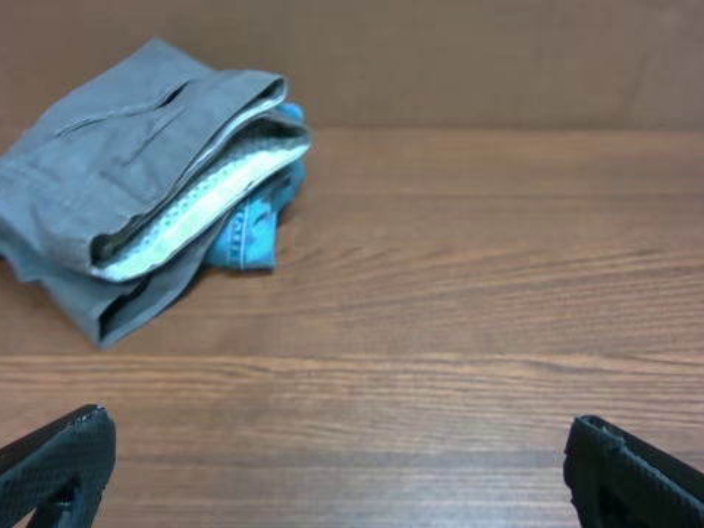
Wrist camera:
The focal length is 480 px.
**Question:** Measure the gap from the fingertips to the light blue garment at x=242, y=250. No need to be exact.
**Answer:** 30 centimeters.

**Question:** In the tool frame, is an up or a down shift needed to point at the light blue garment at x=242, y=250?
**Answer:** Down.

